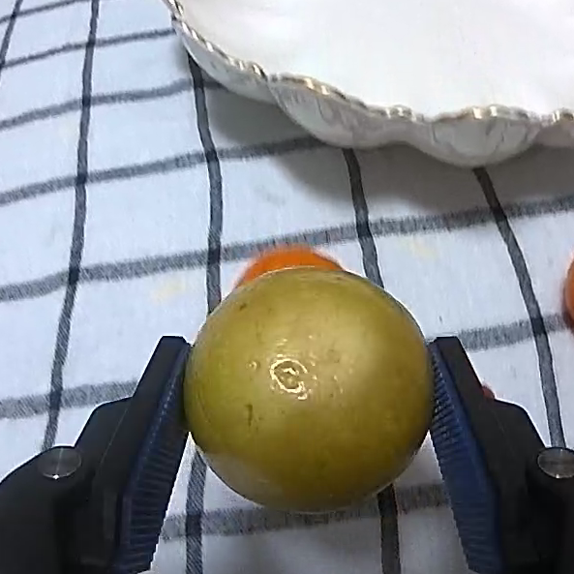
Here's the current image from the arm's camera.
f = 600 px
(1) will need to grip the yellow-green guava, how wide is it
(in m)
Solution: roughly 0.042 m
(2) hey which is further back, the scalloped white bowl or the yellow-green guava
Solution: the scalloped white bowl
